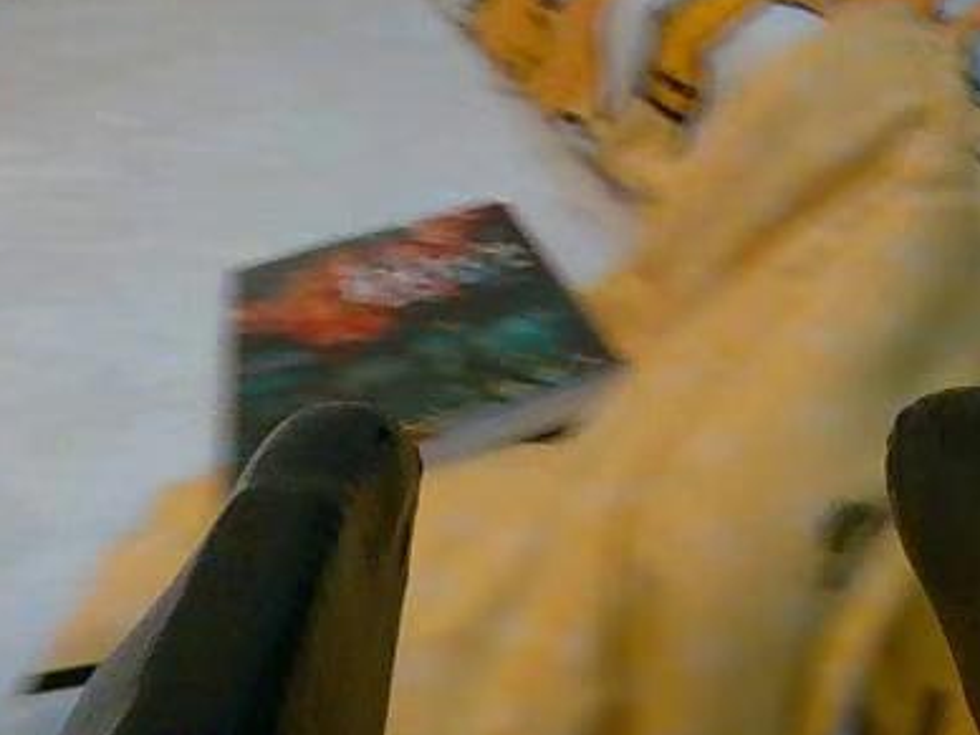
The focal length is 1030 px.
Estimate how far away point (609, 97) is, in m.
0.572
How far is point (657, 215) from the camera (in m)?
0.390
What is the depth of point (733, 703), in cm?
25.6
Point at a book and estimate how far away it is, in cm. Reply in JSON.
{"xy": [407, 319], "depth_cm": 42.7}
